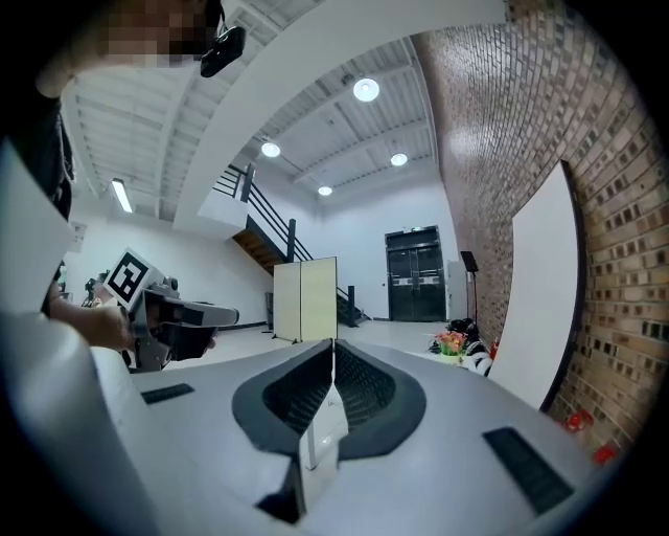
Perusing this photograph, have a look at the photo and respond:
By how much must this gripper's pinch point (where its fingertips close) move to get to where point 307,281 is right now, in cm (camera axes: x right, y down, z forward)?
(-56.8, 30.8, 318.0)

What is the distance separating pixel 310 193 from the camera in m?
7.145

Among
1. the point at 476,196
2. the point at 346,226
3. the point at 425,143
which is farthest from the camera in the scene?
the point at 346,226

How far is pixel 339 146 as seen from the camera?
4.750 metres

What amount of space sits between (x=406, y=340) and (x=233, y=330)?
447.9 centimetres

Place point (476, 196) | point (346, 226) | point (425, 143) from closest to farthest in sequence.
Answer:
1. point (476, 196)
2. point (425, 143)
3. point (346, 226)

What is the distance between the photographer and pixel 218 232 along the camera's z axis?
327.9 cm

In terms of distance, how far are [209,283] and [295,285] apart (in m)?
2.384

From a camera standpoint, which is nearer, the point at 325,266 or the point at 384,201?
the point at 325,266

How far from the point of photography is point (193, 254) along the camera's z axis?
3177mm

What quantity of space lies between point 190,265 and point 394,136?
22.627 ft

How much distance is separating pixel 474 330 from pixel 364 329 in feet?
9.433

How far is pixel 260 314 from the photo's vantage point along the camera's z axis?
461.4 centimetres

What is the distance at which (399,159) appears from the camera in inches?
169.68

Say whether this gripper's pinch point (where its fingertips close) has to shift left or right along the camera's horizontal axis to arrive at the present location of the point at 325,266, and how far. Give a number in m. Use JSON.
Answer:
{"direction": "left", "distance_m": 0.179}

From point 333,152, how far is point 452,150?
155.33 inches

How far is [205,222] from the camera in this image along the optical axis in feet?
8.716

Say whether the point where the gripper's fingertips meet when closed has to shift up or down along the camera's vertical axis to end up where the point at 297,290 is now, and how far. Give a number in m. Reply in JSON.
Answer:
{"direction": "down", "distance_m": 0.531}

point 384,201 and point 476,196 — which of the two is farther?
point 384,201

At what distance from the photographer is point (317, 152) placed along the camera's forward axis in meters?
5.001

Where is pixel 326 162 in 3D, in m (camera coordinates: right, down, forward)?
(-0.309, -3.772, 5.267)

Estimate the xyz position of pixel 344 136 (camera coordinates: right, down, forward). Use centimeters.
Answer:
(31.3, -421.2, 436.3)

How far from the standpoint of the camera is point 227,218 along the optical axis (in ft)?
9.429

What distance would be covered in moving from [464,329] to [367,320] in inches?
135.12

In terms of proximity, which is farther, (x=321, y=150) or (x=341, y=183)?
(x=341, y=183)

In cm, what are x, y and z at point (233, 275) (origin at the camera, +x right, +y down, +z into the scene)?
(-291.4, 33.9, 406.3)

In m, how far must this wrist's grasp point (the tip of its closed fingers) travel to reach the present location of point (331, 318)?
2.951
